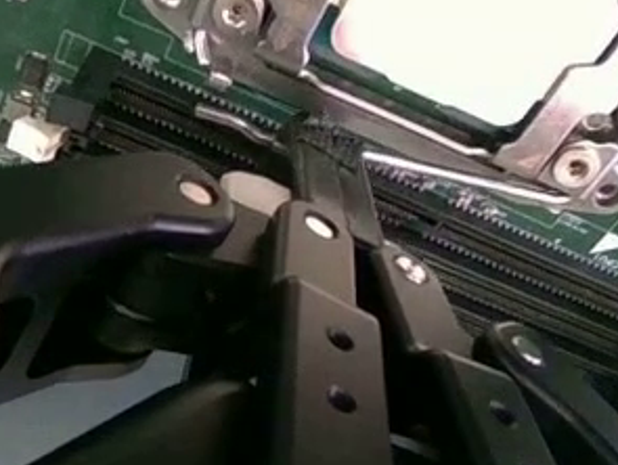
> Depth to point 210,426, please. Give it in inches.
Approximately 3 inches.
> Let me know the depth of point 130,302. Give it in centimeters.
It's roughly 11 centimeters from the lens.
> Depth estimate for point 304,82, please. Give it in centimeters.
Its depth is about 15 centimeters.
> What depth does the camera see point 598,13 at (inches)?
Roughly 5 inches from the viewpoint.
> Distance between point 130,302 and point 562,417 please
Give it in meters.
That's roughly 0.06 meters.
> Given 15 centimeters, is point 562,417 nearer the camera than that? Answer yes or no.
yes
